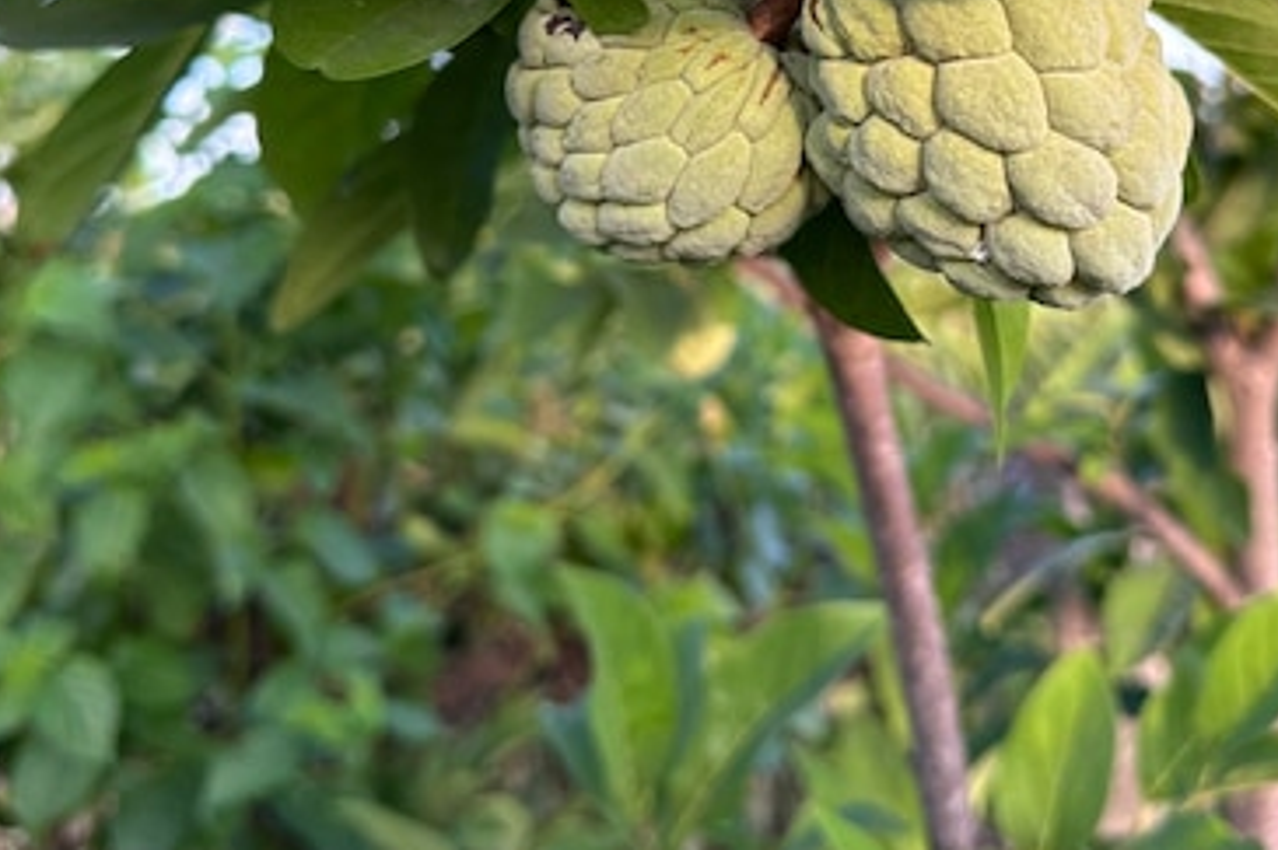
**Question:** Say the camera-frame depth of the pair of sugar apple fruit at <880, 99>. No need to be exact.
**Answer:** 0.48 m

